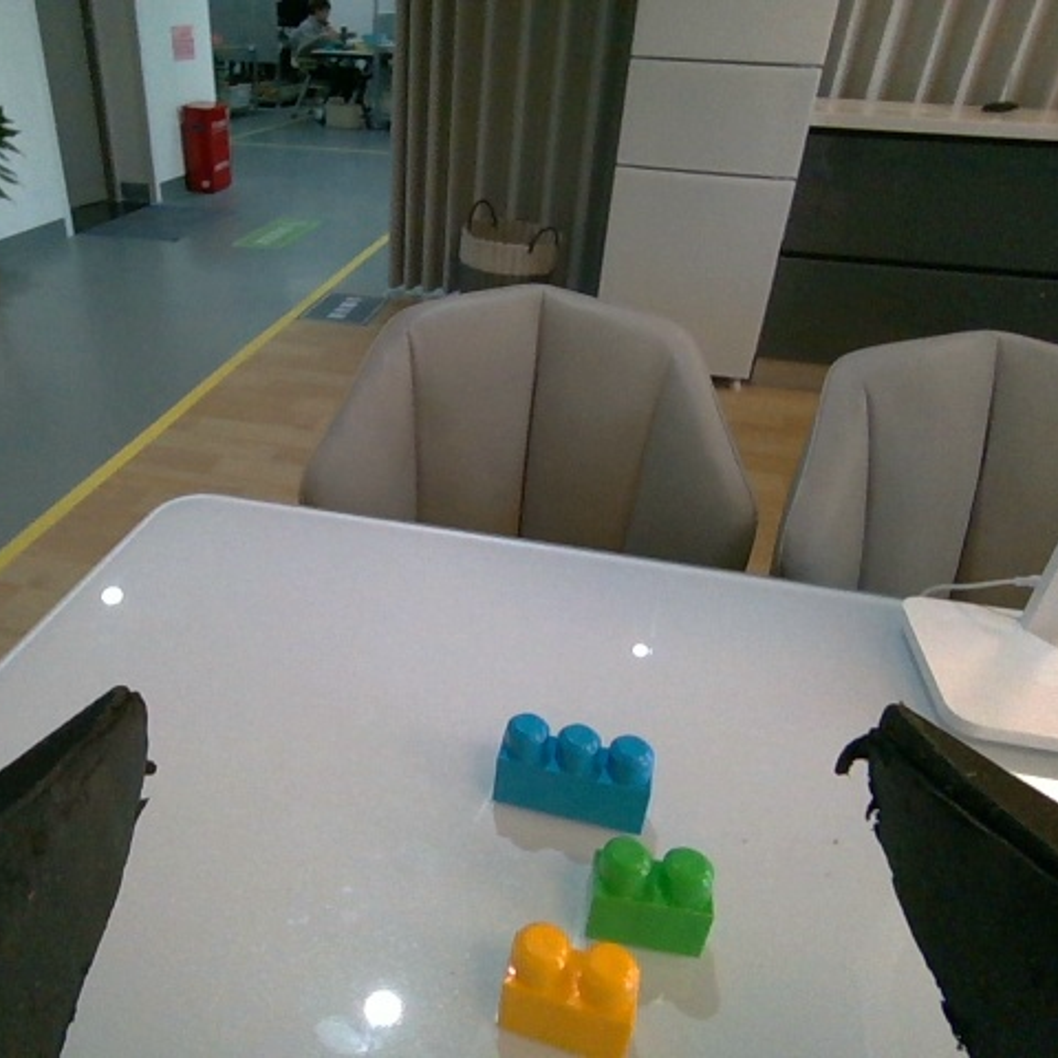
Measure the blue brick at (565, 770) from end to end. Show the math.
Actual size ≈ 9.2 cm
Opposite edges: (499, 757), (650, 788)
Apparent size = √((650 − 499)² + (788 − 757)²) = 154 px
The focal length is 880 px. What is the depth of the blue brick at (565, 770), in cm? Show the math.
Distance = focal length × actual size ÷ apparent size = 880 × 9.2 ÷ 154 = 52.6 cm
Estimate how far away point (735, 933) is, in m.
0.490
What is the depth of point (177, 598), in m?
0.770
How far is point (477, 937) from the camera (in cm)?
48.6
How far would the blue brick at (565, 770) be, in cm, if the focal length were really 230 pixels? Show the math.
Distance = focal length × actual size ÷ apparent size = 230 × 9.2 ÷ 154 = 13.7 cm
